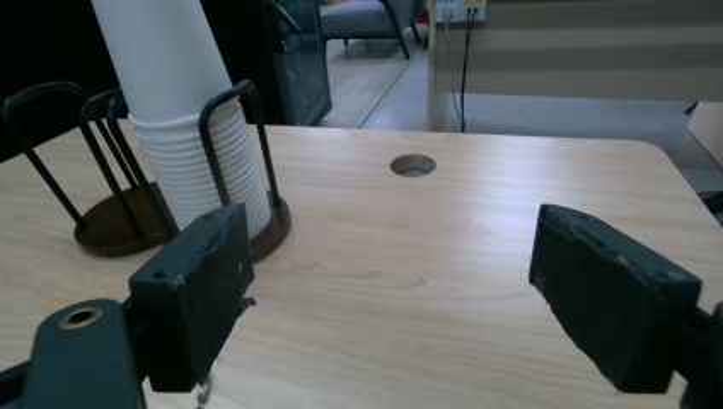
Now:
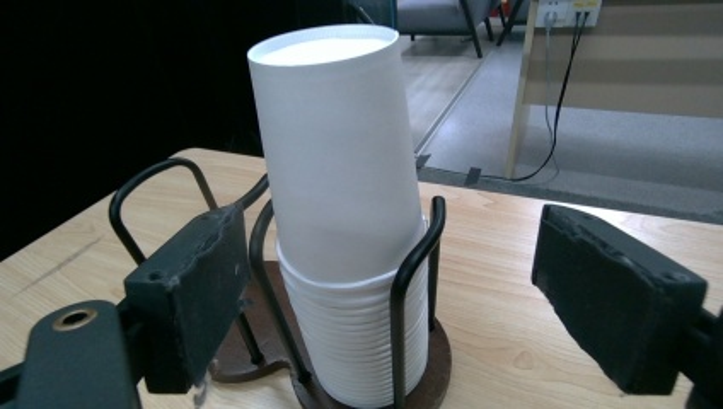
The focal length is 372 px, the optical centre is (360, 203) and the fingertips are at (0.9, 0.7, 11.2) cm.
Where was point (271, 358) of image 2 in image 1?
[151, 234]
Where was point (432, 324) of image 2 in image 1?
[277, 201]
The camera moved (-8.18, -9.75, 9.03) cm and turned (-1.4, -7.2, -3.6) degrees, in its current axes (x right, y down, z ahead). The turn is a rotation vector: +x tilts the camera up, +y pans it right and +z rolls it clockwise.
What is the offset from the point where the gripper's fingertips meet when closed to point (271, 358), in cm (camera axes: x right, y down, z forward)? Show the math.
In image 1: (151, 234)
Lens distortion: small
With the camera's turn undone = (151, 234) rotated by (1.4, 7.2, 3.6) degrees = (208, 212)
Disparity in y = 212 - 358 = -146 px
Pixels from centre = 212 - 203 = 9 px
Depth = (focal length * move down - pixels from centre * move ahead) / disparity = (372 * (-9.75) - 9 * 9.03) / (-146) = (-3627 - 81.27) / (-146) = -3708.27 / (-146) = 25.4 cm
Right of the camera = (x - centre x) * depth / focal length = (271 - 360) * 25.4 / 372 = -6.1 cm
Down from the camera = (y - centre y) * depth / focal length = (358 - 203) * 25.4 / 372 = 10.6 cm
Offset = (right, down, depth) - fingertips = (-6.1, 10.6, 25.4) - (0.9, 0.7, 11.2) = (-7.0, 9.9, 14.2) cm
Would the fingertips close on that exact spot? no
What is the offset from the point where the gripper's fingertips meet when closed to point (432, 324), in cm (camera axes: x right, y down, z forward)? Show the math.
In image 1: (277, 201)
Lens distortion: small
With the camera's turn undone = (277, 201) rotated by (1.4, 7.2, 3.6) degrees = (325, 188)
Disparity in y = 188 - 324 = -136 px
Pixels from centre = 188 - 203 = -15 px
Depth = (focal length * move down - pixels from centre * move ahead) / disparity = (372 * (-9.75) - (-15) * 9.03) / (-136) = (-3627 - (-135.45)) / (-136) = -3491.55 / (-136) = 25.7 cm
Right of the camera = (x - centre x) * depth / focal length = (432 - 360) * 25.7 / 372 = 5.0 cm
Down from the camera = (y - centre y) * depth / focal length = (324 - 203) * 25.7 / 372 = 8.4 cm
Offset = (right, down, depth) - fingertips = (5.0, 8.4, 25.7) - (0.9, 0.7, 11.2) = (4.1, 7.7, 14.5) cm
Would the fingertips close on that exact spot? no
